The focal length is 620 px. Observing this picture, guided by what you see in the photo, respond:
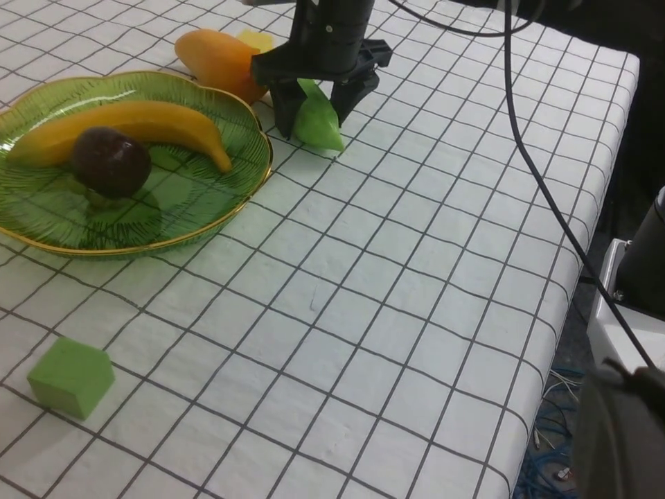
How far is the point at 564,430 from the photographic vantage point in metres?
1.243

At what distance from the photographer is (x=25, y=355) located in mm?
460

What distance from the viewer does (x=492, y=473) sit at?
41.5 centimetres

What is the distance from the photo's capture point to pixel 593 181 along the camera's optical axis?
659mm

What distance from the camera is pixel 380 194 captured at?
61.8cm

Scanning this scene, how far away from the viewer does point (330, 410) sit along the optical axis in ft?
1.454

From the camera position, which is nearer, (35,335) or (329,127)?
(35,335)

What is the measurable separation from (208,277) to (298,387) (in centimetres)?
13.1

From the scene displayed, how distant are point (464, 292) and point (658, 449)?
17.75 inches

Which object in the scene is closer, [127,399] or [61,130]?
[127,399]

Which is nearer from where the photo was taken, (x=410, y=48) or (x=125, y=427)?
(x=125, y=427)

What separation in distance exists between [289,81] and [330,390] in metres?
0.302

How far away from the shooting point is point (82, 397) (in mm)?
410

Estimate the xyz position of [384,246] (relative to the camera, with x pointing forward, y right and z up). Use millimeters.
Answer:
(566, 48, 3)

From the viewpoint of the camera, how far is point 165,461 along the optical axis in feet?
1.344

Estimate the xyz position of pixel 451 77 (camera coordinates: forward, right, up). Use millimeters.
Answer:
(790, 152, 218)

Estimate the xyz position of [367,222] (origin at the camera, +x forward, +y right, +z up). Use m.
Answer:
(0.588, 0.033, 0.025)

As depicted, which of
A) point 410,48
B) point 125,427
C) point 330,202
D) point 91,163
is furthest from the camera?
point 410,48

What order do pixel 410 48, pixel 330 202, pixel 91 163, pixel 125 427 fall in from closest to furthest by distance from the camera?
pixel 125 427
pixel 91 163
pixel 330 202
pixel 410 48

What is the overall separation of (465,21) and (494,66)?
0.391 feet

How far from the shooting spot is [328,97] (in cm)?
68.6

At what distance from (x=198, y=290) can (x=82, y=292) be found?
8.6 cm

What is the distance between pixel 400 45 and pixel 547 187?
1.049ft
